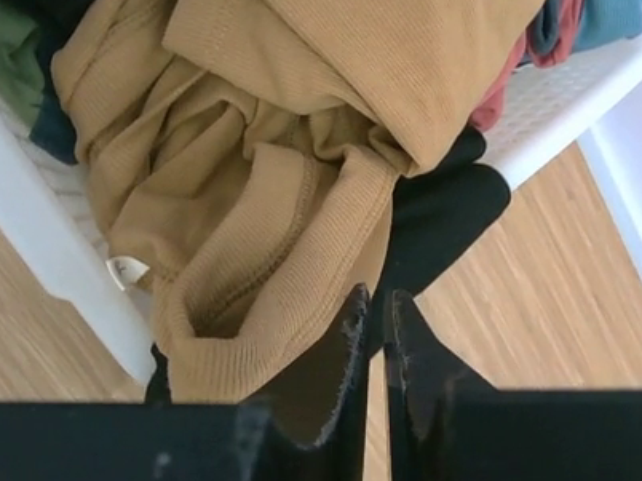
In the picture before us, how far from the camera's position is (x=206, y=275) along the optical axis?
19.6 centimetres

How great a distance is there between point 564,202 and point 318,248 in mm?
304

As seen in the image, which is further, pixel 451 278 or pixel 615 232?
pixel 615 232

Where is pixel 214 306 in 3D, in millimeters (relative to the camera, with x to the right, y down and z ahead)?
(-32, 20, 197)

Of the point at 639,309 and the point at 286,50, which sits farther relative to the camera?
the point at 639,309

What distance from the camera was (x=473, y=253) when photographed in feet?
1.320

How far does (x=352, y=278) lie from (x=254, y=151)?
0.056 meters

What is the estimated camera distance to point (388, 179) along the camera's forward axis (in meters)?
0.220

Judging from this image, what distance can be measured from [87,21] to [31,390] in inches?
6.54

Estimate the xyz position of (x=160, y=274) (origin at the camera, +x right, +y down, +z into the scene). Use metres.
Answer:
(-0.049, 0.010, 0.200)

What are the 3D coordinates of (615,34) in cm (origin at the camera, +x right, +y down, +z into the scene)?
(16.7, -11.8, 33.7)

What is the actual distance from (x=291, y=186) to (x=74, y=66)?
0.077m

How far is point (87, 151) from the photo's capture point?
22.0 centimetres

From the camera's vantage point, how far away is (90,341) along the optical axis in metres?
0.298

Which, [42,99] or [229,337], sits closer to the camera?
[229,337]

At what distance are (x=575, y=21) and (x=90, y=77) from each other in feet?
0.821

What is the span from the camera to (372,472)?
357 mm

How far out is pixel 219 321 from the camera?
0.649ft

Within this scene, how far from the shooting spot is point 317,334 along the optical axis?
7.76 inches

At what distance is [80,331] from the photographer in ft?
0.972

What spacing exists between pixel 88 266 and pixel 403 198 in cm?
11.9

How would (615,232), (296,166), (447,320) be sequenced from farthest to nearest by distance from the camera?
(615,232)
(447,320)
(296,166)

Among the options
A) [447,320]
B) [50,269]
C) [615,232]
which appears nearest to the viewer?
[50,269]
